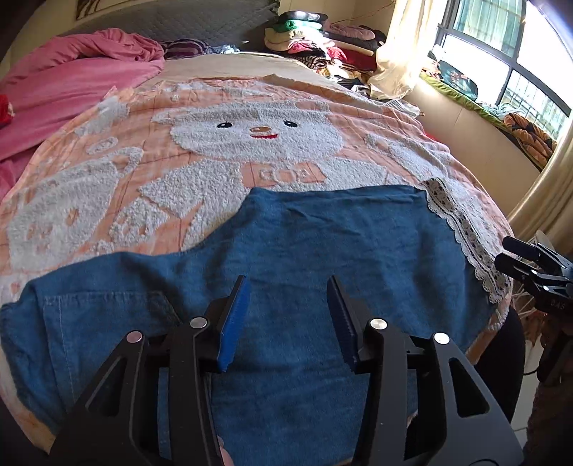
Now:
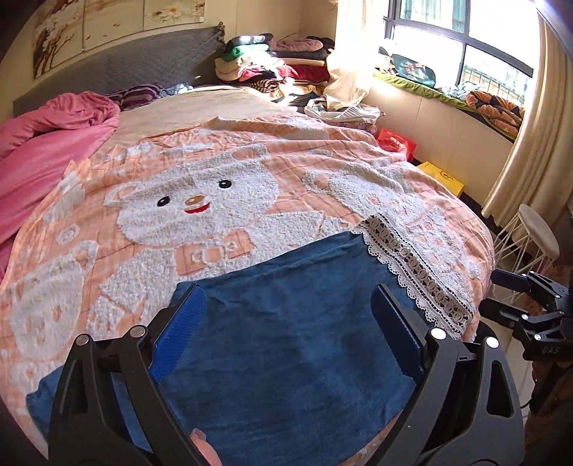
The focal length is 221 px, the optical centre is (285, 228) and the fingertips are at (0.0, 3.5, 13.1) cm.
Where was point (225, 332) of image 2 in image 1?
[307, 244]
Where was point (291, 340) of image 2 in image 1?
[375, 264]
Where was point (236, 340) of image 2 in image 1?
[319, 256]
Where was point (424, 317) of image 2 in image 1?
[474, 274]
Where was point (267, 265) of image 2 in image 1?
[345, 193]
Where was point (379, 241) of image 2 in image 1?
[437, 201]
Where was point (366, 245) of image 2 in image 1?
[427, 201]
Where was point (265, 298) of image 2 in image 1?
[348, 219]
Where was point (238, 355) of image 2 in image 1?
[321, 271]
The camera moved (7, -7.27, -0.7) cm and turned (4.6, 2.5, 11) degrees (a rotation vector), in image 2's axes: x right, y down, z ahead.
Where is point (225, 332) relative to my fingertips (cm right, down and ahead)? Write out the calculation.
Same point in image 1: (307, 244)
Lens distortion: too large to triangulate
Depth ≈ 18.2 cm
Right of the camera ≈ -5.5 cm
Down from the camera ≈ 9.5 cm
From the fingertips = (right, down, depth) - fingertips = (-5.5, 9.5, 18.2) - (0.0, 3.5, 13.1) = (-5.5, 6.0, 5.1) cm
Between the fingers? no
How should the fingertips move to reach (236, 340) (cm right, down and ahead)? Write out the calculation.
Same point in image 1: (319, 256)
Lens distortion: too large to triangulate
Depth ≈ 18.0 cm
Right of the camera ≈ -4.5 cm
Down from the camera ≈ 10.2 cm
From the fingertips = (right, down, depth) - fingertips = (-4.5, 10.2, 18.0) - (0.0, 3.5, 13.1) = (-4.5, 6.7, 4.9) cm
Between the fingers? no
